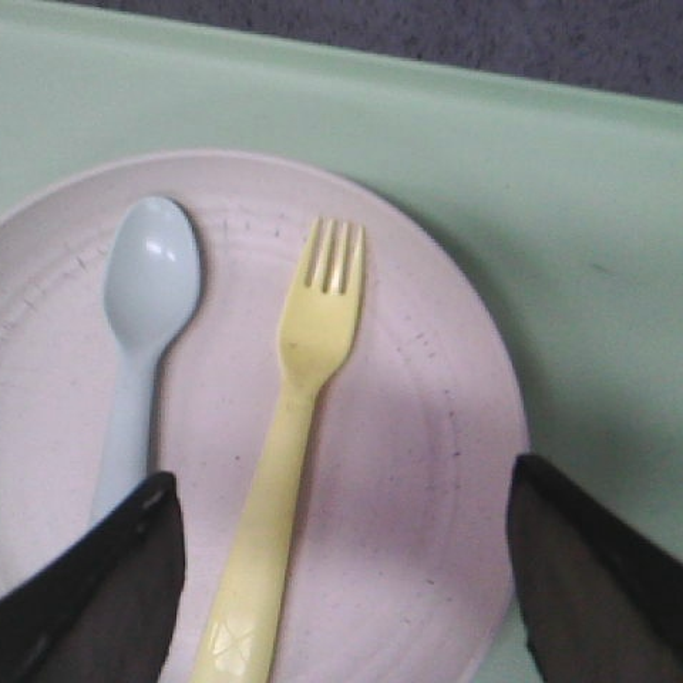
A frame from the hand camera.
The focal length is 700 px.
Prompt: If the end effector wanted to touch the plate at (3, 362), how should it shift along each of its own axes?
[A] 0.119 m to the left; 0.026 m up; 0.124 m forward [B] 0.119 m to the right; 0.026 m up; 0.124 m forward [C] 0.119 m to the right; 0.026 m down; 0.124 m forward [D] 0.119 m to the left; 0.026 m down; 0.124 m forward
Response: [D]

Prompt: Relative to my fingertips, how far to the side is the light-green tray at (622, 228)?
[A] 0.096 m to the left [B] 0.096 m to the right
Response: [B]

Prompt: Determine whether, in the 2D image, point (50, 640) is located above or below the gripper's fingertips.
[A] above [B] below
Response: [B]

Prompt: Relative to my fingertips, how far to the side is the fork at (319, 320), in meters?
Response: 0.011 m to the left.

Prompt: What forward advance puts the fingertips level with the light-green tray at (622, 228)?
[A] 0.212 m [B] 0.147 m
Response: [B]

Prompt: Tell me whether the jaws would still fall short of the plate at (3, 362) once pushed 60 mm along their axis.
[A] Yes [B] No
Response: [A]

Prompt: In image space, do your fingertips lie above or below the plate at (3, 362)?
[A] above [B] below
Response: [B]

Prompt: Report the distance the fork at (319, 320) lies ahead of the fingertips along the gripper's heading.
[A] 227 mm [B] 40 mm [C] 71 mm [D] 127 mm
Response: [D]

